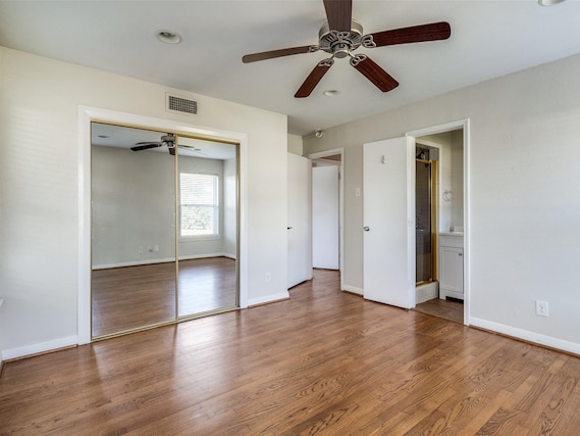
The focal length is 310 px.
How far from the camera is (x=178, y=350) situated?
2679 mm

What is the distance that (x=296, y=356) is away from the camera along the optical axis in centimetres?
254

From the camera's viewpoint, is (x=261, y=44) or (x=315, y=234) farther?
(x=315, y=234)

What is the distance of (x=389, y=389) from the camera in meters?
2.07

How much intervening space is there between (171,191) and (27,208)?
49.7 inches

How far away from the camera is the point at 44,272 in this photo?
2.65 metres

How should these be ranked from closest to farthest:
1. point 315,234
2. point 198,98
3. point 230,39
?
point 230,39 < point 198,98 < point 315,234

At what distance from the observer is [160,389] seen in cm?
209

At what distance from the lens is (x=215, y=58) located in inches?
105

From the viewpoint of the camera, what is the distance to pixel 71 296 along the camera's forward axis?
9.10 feet

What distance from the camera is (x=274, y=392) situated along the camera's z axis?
2.04 metres

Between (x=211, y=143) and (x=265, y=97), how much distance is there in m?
0.84

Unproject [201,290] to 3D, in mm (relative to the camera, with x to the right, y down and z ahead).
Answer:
(-1100, 898, 3798)

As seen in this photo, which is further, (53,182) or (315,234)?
(315,234)

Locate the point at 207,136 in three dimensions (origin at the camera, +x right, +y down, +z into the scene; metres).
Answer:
(-0.98, -0.96, 3.62)

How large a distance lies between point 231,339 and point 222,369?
1.83 feet

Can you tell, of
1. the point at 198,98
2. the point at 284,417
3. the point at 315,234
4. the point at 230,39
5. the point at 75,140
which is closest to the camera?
the point at 284,417

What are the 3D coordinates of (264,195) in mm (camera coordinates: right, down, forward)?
(-339, -299, 4067)

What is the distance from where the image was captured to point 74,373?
2.32 metres

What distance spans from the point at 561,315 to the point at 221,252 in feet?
11.5

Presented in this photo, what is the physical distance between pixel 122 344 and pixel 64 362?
17.2 inches

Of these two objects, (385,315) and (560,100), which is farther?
(385,315)

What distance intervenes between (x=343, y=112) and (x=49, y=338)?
4.00 metres
